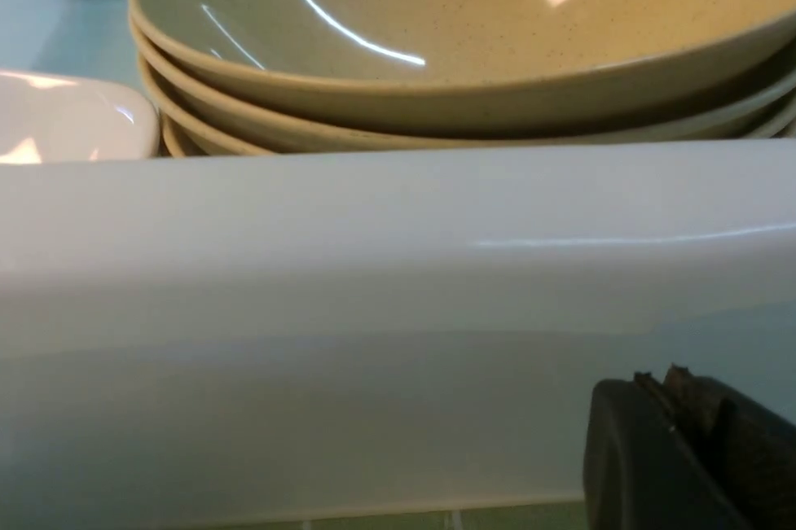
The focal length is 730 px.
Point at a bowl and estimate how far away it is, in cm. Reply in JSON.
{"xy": [463, 41], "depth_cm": 32.7}
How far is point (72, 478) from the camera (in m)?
0.17
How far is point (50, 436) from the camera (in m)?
0.15
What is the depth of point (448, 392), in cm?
15.5
